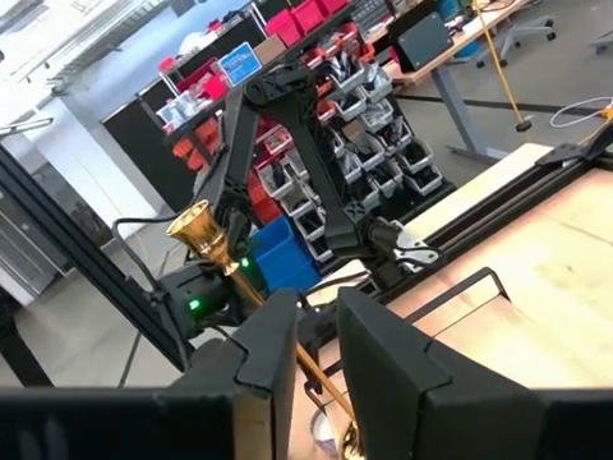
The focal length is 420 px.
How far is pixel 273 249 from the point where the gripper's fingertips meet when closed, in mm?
2204

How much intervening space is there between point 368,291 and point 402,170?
64.72 inches

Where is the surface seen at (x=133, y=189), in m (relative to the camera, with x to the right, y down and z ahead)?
(-2.052, -0.476, 4.733)

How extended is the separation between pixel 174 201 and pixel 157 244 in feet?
2.258

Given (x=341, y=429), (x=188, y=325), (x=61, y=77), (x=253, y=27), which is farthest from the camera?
(x=61, y=77)

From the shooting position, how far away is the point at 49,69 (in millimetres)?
4121

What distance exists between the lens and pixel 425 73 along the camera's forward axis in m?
2.096

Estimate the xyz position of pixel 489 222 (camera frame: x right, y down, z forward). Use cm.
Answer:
(29.7, -1.1, 69.7)

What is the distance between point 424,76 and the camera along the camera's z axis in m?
2.099

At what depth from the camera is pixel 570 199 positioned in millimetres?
663

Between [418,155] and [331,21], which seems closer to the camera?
[331,21]

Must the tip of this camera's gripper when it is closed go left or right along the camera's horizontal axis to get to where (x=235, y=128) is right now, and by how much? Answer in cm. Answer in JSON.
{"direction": "left", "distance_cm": 9.5}

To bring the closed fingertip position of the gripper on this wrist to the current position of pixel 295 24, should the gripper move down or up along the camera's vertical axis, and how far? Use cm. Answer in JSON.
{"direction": "up", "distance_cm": 102.4}

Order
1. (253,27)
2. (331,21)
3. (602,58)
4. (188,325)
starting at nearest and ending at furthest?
(188,325), (331,21), (602,58), (253,27)

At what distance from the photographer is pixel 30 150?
14.415 feet

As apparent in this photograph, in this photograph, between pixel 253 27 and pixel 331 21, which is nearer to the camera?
pixel 331 21

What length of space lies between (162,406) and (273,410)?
0.110ft

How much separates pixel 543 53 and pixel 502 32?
0.648m

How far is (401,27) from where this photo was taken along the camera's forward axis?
2044mm

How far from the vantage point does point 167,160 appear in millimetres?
4213

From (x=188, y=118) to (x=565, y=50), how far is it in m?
2.839

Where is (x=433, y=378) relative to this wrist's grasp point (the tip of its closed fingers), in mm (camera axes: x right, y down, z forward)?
(16, 2, -48)

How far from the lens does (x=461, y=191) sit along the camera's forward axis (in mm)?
845

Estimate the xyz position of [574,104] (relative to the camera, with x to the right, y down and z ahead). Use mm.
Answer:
(1573, -744, 2554)

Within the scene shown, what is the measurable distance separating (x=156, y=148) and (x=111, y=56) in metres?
1.196

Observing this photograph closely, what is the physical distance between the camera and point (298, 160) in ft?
7.380

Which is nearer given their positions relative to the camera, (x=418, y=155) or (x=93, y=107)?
(x=418, y=155)
